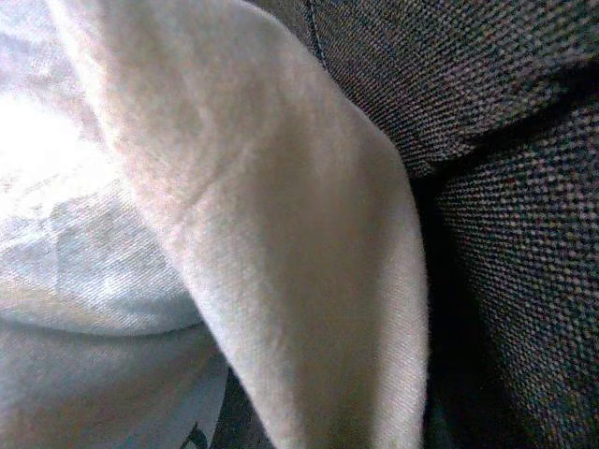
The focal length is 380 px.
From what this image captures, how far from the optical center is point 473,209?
61mm

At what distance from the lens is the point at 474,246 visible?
0.062 meters

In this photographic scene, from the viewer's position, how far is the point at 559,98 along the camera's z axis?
0.165 ft

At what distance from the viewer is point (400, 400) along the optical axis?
0.198 ft

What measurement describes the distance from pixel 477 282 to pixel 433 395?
0.064 feet

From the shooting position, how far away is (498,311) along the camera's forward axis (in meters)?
0.061

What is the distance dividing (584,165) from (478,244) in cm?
1.8

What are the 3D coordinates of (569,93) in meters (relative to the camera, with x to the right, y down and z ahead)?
(0.035, -0.016, 0.049)

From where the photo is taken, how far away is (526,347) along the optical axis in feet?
0.190

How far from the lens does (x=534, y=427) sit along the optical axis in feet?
0.192

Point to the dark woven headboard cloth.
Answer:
(487, 140)

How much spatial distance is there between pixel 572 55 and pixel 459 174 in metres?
0.020

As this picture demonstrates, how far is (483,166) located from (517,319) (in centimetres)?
2.4

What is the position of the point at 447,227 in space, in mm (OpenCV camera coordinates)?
(25, 1, 64)

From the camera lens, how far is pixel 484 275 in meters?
0.062
